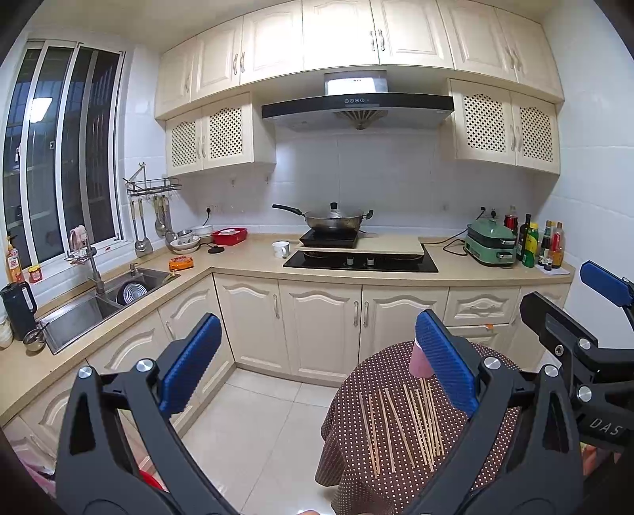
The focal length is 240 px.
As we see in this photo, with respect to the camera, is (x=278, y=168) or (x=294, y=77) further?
(x=278, y=168)

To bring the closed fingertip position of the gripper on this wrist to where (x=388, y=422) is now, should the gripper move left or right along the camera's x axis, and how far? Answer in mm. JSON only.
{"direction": "right", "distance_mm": 153}

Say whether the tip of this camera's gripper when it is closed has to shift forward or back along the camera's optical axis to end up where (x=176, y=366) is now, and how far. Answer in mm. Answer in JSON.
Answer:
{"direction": "back", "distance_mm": 55}

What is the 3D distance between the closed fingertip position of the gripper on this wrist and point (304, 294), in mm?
981

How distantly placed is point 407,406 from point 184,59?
1.961 metres

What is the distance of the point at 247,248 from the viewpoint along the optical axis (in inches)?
57.46

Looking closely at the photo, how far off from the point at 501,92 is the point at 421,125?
0.522 m

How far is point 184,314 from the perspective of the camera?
97.3 centimetres

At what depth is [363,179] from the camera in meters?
1.407

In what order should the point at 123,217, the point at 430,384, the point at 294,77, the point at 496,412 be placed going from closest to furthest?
1. the point at 496,412
2. the point at 430,384
3. the point at 294,77
4. the point at 123,217

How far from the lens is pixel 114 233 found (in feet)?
3.584

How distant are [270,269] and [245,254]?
1.003 ft

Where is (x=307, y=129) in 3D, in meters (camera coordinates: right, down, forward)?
(-0.071, -0.689, 1.348)

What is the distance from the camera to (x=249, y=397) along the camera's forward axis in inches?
45.78

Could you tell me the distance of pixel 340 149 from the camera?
1.387 meters

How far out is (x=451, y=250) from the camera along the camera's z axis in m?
1.225

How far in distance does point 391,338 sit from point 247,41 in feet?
5.564

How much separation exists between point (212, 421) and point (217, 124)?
5.483 feet

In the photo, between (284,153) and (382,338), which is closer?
(382,338)

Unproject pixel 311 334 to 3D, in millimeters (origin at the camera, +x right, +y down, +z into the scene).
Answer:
(-37, 444, 1151)

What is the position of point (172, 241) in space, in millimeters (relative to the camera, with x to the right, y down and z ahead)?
(-966, -21, 1409)

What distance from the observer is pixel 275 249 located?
49.59 inches

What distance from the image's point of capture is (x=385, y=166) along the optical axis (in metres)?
1.352

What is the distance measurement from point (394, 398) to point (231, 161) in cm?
132.4

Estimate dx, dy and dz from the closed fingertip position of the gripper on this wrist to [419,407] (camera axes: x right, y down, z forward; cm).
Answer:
(23.3, 34.1, 30.8)

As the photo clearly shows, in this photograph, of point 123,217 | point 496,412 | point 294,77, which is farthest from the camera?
point 123,217

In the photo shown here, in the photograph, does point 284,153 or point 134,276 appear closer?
point 134,276
